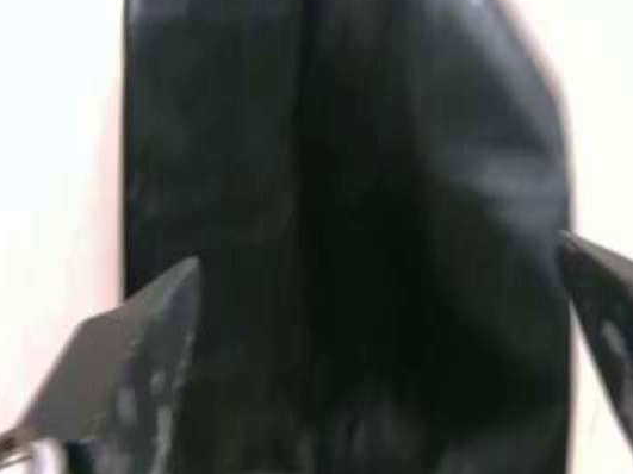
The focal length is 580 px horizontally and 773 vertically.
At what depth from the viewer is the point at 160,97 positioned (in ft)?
1.315

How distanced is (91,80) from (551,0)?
36.5 centimetres

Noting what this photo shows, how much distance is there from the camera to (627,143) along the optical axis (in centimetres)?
37.4

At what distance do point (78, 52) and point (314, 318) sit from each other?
26.9 centimetres

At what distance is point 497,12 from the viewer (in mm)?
351

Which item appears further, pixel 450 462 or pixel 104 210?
pixel 104 210

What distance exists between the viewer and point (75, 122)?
503 millimetres

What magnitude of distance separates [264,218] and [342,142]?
6.8 cm

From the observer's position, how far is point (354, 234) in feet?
1.276

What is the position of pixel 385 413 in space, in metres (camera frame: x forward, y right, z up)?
(0.396, 0.048, -0.091)

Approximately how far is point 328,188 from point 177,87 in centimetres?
11.6

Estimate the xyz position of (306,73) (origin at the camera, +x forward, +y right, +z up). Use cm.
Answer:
(38.7, -0.6, 8.2)

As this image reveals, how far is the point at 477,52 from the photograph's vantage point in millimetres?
349

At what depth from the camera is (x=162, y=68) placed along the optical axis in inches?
15.70

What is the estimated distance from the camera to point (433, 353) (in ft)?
1.226

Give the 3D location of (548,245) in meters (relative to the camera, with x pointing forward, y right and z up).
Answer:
(0.332, 0.135, -0.004)

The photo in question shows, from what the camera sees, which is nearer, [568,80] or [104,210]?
[568,80]

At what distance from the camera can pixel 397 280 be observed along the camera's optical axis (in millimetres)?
380

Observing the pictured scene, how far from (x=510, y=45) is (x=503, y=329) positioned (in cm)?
12.9

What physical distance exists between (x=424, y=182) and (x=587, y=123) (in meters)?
0.118
